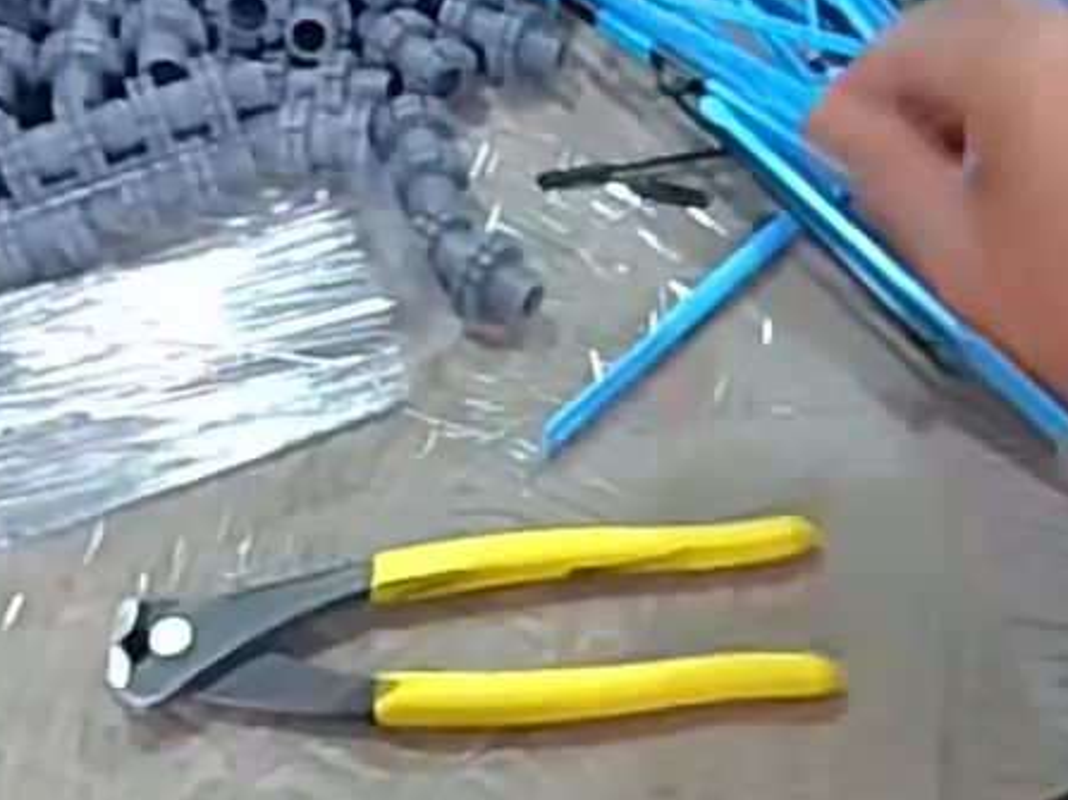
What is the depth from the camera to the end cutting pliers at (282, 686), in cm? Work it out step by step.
Edges: (133, 709), (830, 658)
Physical size parallel to the image plane ≈ 16.7 cm
Apparent size = √((830 − 133)² + (709 − 658)²) = 699 px
Focal length ≈ 1700 px
Distance from the camera = focal length × physical size / apparent size = 1700 × 16.7 / 699 = 40.6 cm
